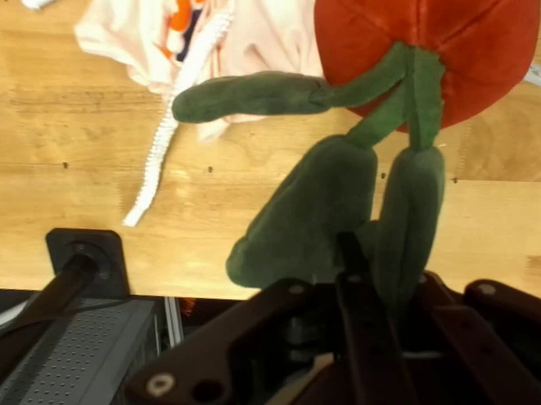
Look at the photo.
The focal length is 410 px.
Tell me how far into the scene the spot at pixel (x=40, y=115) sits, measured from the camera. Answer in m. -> About 0.383 m
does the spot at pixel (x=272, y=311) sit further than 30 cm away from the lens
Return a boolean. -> False
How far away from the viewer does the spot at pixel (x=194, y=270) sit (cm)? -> About 44.0 cm
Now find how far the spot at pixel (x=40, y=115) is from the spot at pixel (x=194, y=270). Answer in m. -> About 0.205 m
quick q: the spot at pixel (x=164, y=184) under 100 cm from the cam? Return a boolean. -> True
